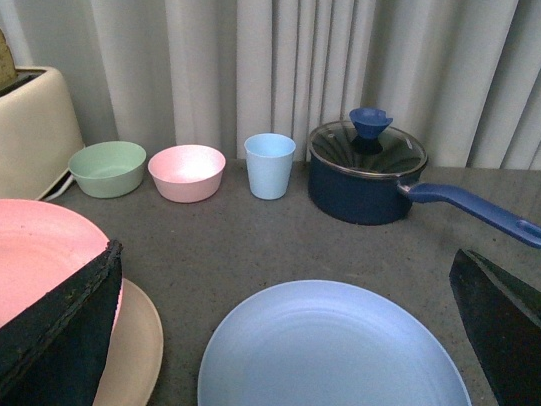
By how much, and which way, is the long handle located at x=526, y=231 off to the side of the gripper? Answer in a sentence. -> Centering the tool tip on the long handle located at x=526, y=231 calls for a sideways translation of 0.272 m right.
Quick check: fingertips to the long handle located at x=526, y=231, along the approach axis, how far? Answer in a sentence. -> The fingertips would come level with the long handle located at x=526, y=231 after a forward move of 0.242 m.
